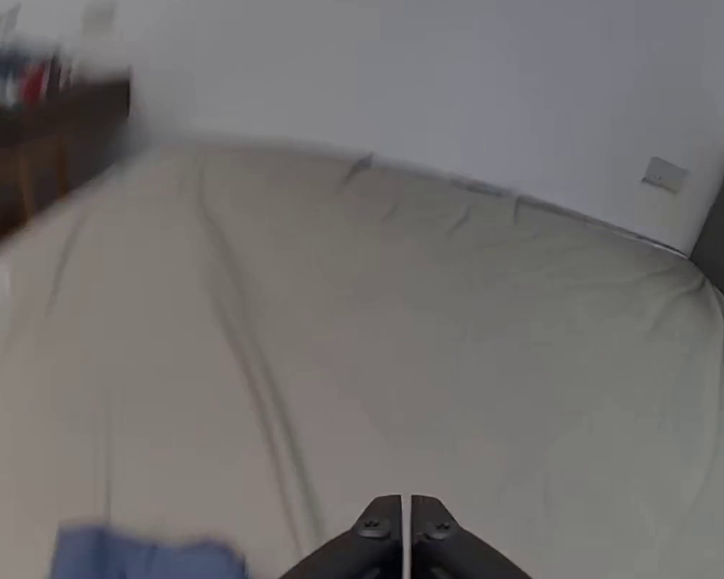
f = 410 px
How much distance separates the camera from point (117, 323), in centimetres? 57.8cm
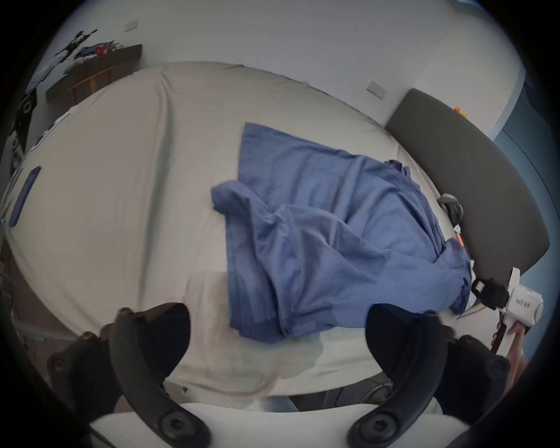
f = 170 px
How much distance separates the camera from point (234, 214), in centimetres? 17.7cm
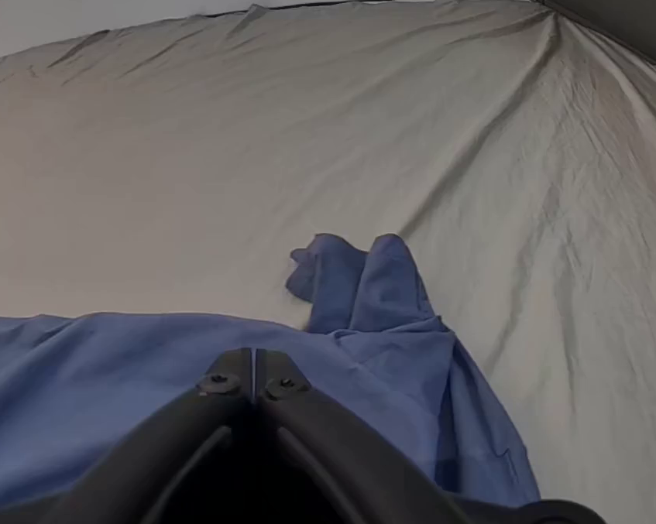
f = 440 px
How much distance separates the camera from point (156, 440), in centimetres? 6.9cm
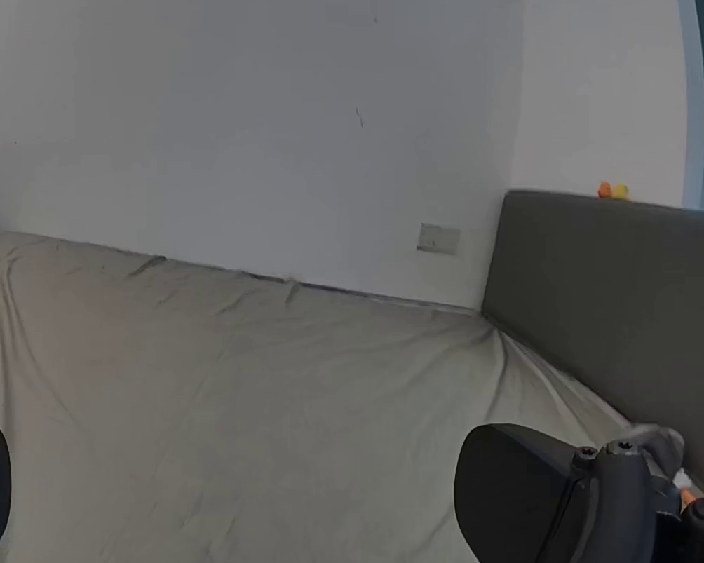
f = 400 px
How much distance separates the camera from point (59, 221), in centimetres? 124.9cm
